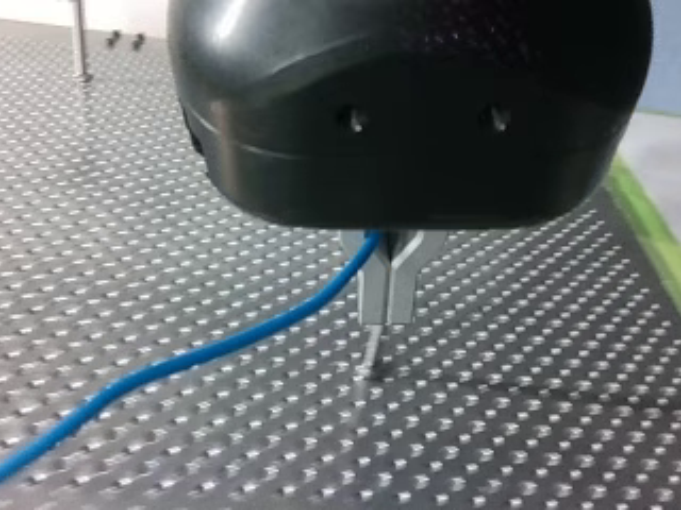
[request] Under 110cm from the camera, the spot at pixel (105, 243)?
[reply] yes
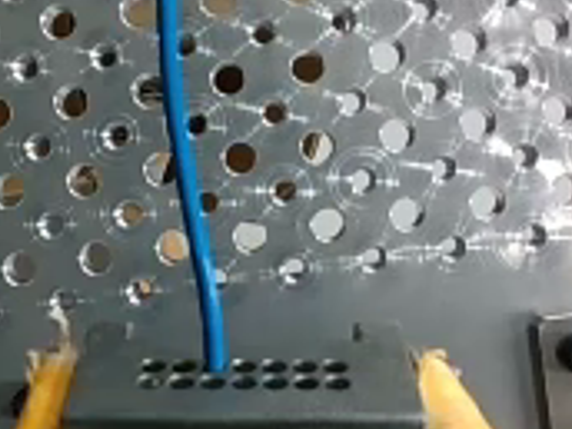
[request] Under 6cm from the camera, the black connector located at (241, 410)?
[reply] no
